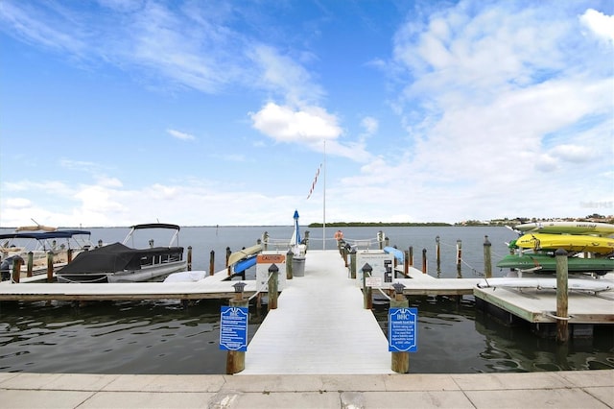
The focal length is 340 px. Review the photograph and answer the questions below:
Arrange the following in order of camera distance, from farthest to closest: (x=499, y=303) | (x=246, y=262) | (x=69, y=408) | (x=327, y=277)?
(x=246, y=262) → (x=327, y=277) → (x=499, y=303) → (x=69, y=408)

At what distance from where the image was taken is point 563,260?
8492 mm

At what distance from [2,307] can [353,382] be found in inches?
608

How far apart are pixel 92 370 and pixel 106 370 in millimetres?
316

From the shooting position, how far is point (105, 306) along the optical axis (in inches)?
530

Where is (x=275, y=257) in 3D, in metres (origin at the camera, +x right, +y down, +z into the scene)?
(-1.10, 1.87, 11.86)

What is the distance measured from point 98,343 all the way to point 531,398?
10.5m

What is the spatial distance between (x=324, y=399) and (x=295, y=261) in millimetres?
9840

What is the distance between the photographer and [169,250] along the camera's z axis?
72.4ft

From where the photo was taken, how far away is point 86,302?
13.6 metres

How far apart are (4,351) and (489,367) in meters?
12.4

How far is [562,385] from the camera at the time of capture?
16.2 feet

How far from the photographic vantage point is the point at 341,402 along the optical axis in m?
4.49

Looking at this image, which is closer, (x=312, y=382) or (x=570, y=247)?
(x=312, y=382)

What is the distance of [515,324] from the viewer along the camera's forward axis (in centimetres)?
1017

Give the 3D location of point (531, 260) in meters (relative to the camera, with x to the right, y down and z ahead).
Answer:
(7.53, 1.89, 11.32)

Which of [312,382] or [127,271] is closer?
[312,382]

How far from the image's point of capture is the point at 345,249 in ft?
58.2

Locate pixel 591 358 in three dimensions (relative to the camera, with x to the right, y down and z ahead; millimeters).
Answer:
(6732, 3644, 7973)

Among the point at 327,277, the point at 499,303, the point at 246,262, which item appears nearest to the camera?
the point at 499,303

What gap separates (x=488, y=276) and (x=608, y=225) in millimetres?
4554

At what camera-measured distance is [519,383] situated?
4.99m
